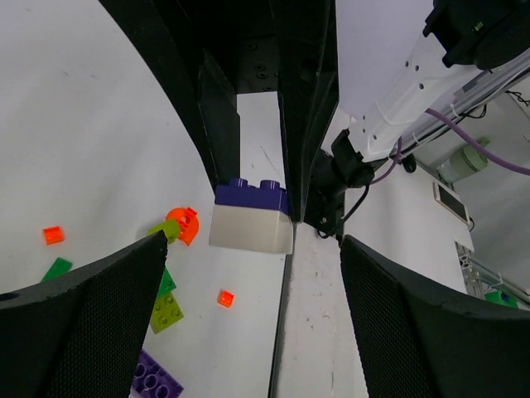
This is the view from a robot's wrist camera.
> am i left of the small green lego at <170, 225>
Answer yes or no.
No
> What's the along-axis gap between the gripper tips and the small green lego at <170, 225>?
14.6 centimeters
